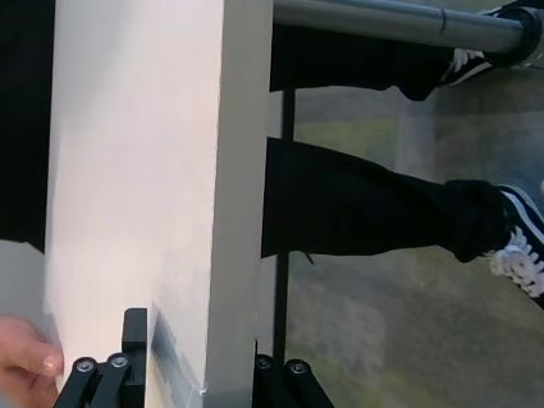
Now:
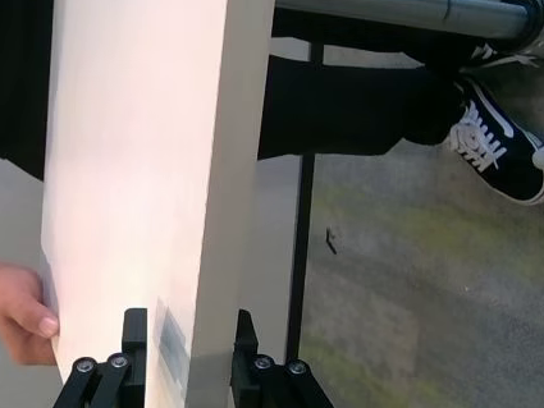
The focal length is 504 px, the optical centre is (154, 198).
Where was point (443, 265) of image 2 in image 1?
[402, 265]
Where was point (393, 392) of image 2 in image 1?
[368, 387]
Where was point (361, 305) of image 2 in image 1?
[337, 309]
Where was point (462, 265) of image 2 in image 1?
[417, 264]
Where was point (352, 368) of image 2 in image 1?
[332, 370]
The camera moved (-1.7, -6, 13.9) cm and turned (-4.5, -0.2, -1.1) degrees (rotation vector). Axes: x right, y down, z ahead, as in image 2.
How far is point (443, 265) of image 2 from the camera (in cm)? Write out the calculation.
Same point in image 1: (402, 265)
Lens distortion: small
With the camera's turn undone = (402, 265) rotated by (4.5, 0.2, 1.1) degrees = (401, 230)
Parallax in x = 401 - 443 = -42 px
Pixels from centre = 401 - 154 = 247 px
Depth = (focal length · move right - pixels from centre · move ahead) / parallax = (504 · (-1.7) - 247 · 13.9) / (-42) = (-856.8 - 3433.3) / (-42) = -4290.1 / (-42) = 102.1 cm
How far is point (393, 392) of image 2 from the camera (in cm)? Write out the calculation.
Same point in image 1: (368, 387)
Lens distortion: small
With the camera's turn undone = (368, 387) rotated by (4.5, 0.2, 1.1) degrees = (361, 347)
Parallax in y = 347 - 392 = -45 px
Pixels from centre = 347 - 198 = 149 px
Depth = (focal length · move down - pixels from centre · move ahead) / parallax = (504 · (-6) - 149 · 13.9) / (-45) = (-3024 - 2071.1) / (-45) = -5095.1 / (-45) = 113.2 cm
